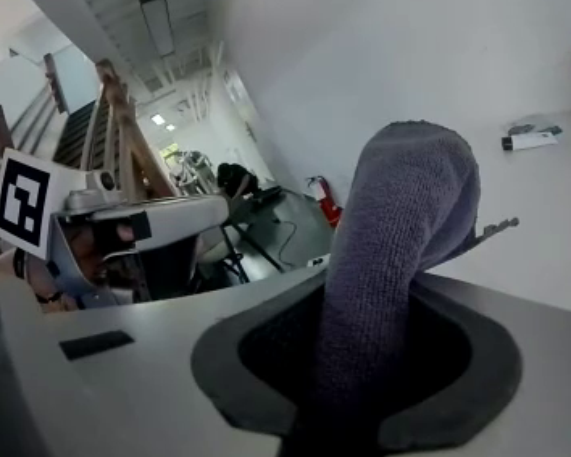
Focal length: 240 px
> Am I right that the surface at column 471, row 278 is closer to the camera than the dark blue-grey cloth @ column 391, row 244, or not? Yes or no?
no
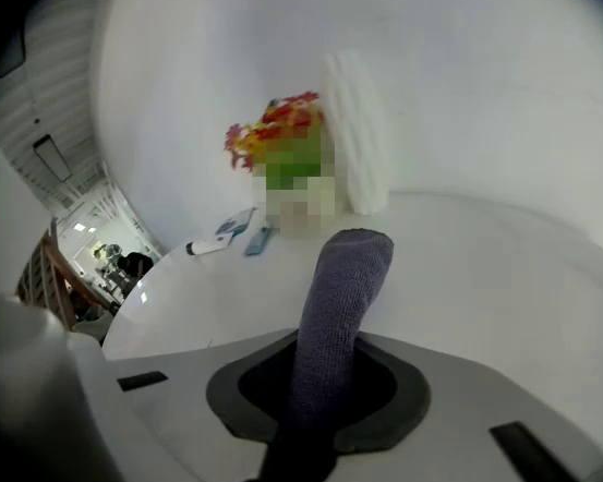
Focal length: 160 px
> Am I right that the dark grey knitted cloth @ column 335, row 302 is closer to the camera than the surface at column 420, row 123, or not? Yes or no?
yes
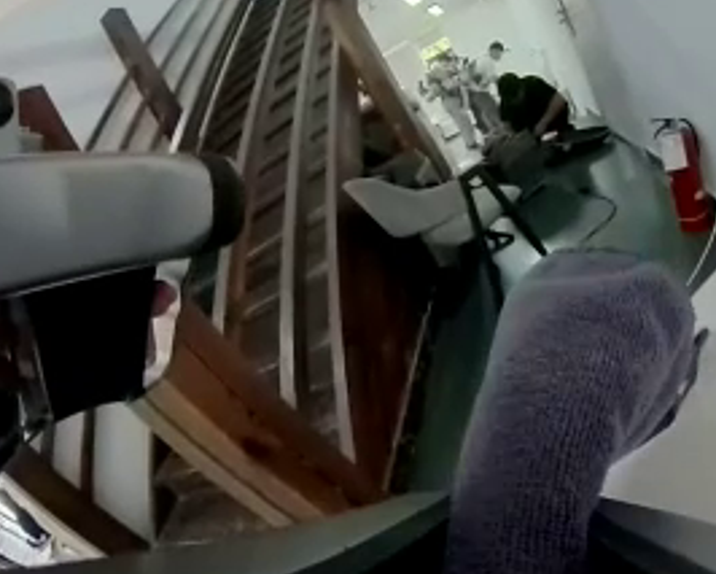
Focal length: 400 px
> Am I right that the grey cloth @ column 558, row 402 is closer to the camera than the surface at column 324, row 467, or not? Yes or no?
yes
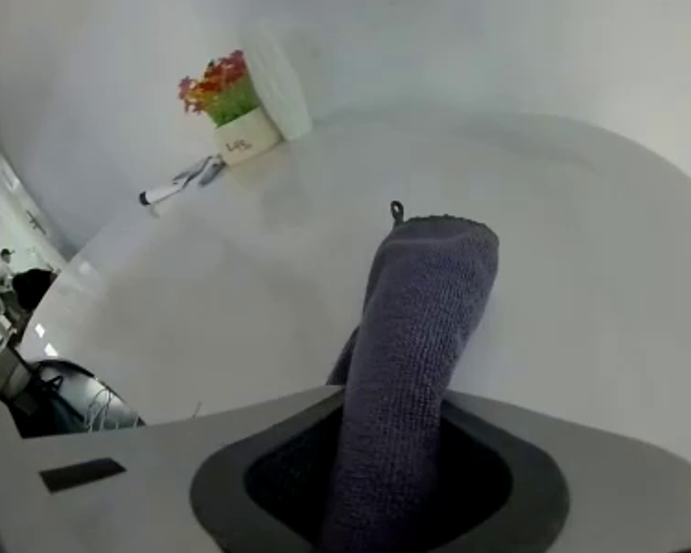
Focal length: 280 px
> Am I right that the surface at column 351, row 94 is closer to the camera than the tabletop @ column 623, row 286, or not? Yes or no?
no
